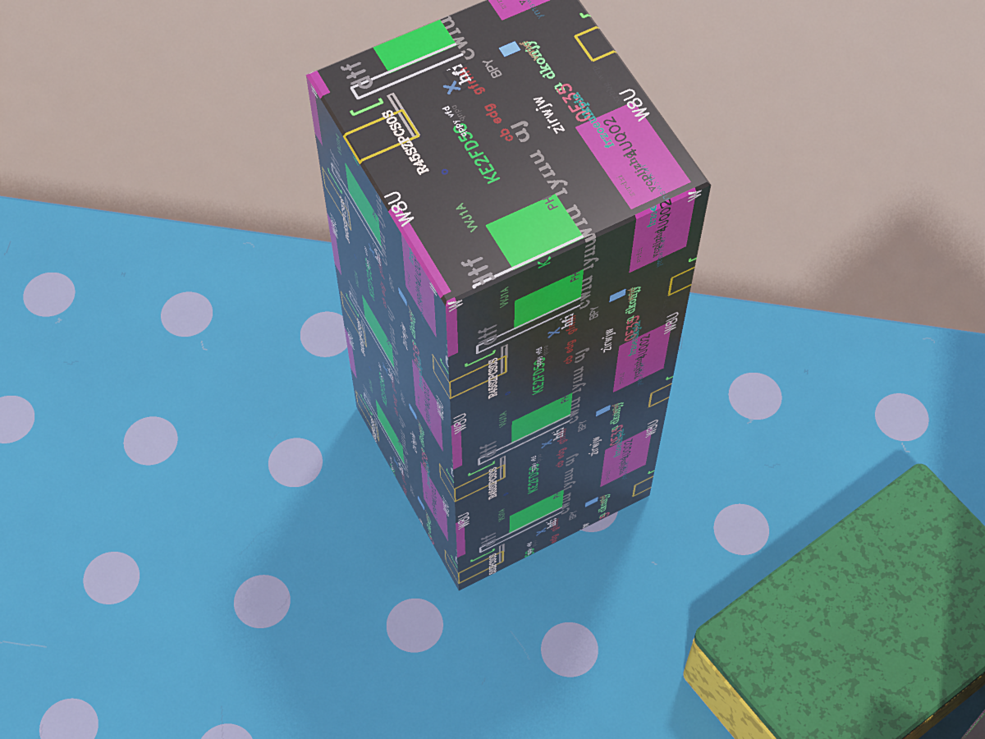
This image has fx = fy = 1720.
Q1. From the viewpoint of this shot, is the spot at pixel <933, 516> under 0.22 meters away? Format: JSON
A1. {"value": false}

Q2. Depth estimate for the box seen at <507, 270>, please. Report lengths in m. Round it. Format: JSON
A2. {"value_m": 0.40}

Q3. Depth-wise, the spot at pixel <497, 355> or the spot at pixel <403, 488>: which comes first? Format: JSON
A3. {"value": "spot at pixel <497, 355>"}

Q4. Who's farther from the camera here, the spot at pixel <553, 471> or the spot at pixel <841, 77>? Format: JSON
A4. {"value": "spot at pixel <841, 77>"}

